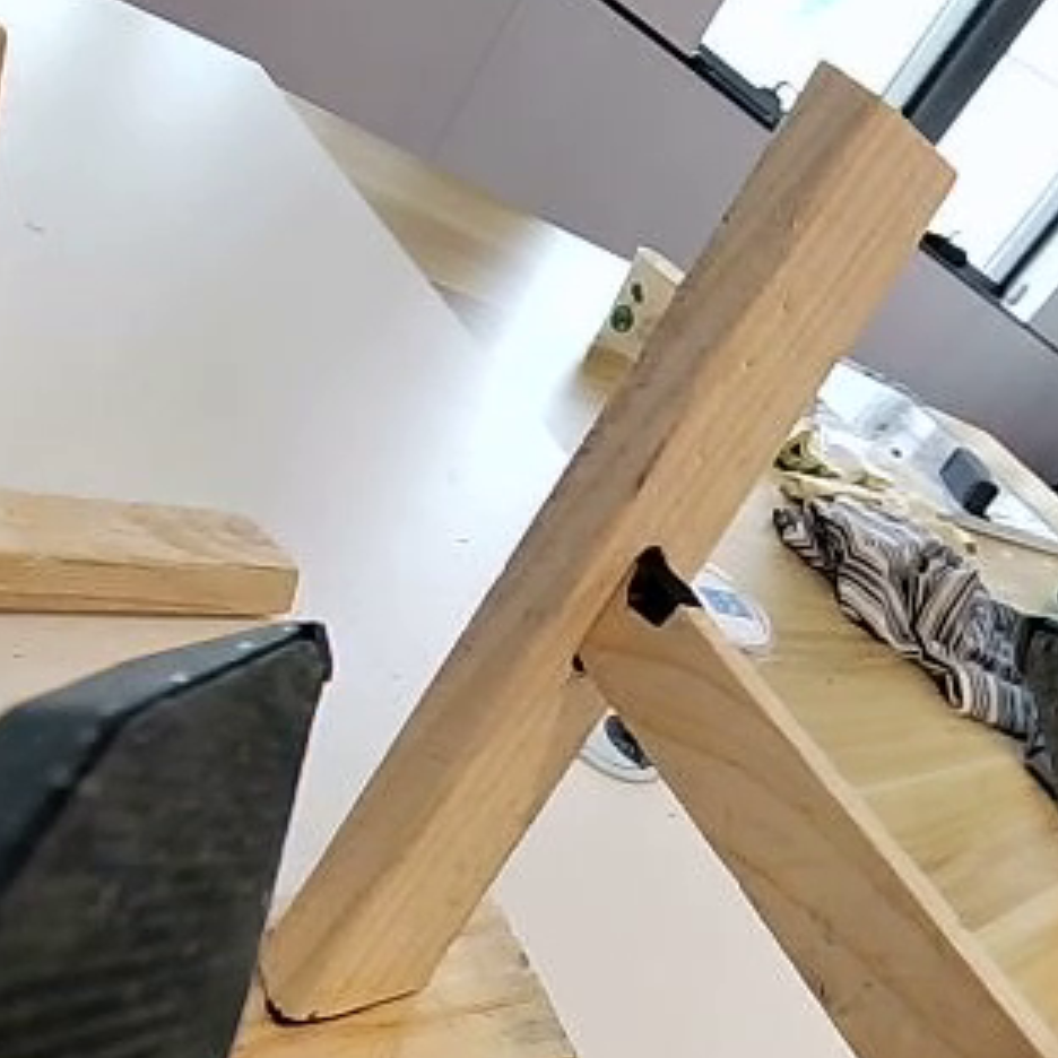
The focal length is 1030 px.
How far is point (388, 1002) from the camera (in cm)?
23.8
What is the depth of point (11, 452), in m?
0.342
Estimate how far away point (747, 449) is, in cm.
20.6
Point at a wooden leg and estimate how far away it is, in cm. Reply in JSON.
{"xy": [934, 1022], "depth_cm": 15.0}
